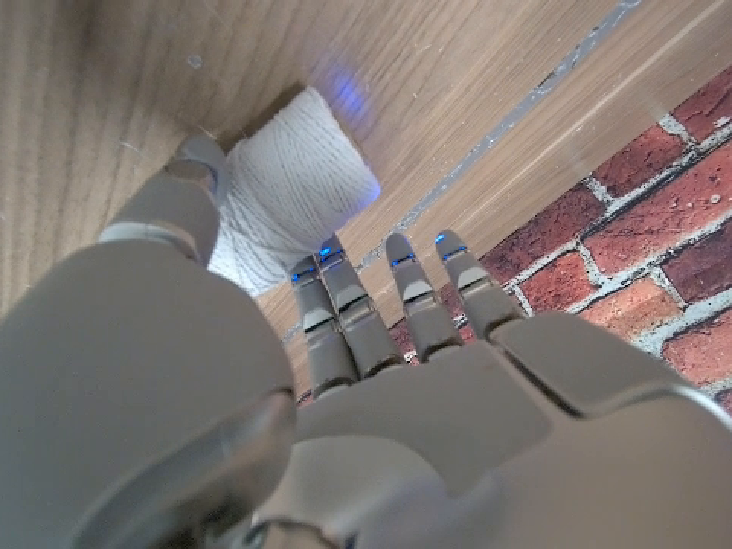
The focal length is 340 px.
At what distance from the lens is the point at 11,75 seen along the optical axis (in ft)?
0.329

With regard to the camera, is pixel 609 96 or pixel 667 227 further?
pixel 667 227

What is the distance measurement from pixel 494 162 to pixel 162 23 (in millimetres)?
244

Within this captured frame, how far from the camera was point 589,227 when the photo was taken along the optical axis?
0.441m

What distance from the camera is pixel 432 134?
21.3 centimetres

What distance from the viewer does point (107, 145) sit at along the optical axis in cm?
12.7

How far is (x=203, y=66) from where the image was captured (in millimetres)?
121

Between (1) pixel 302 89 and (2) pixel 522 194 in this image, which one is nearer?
(1) pixel 302 89

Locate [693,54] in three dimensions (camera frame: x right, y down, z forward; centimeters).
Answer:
(28.2, -17.4, 29.6)

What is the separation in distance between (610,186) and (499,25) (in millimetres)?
354

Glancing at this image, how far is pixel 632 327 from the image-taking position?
16.44 inches

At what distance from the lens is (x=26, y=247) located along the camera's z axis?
0.145 m

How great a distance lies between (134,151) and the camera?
134mm

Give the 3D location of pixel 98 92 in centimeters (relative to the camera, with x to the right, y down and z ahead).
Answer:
(-8.7, -5.4, 11.3)

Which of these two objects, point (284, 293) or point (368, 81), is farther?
point (284, 293)

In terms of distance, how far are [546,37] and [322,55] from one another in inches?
5.29

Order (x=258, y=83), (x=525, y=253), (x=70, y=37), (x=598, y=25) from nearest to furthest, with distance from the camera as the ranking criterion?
(x=70, y=37) → (x=258, y=83) → (x=598, y=25) → (x=525, y=253)

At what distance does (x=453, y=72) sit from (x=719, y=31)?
283 millimetres

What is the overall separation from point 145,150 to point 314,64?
7.4 cm

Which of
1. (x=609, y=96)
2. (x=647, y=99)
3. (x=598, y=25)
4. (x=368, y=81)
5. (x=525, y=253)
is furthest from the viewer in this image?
(x=525, y=253)

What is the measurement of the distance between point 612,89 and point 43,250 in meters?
0.385

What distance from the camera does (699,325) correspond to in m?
0.381

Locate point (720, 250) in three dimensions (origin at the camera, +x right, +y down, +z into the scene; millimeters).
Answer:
(390, -24, 373)
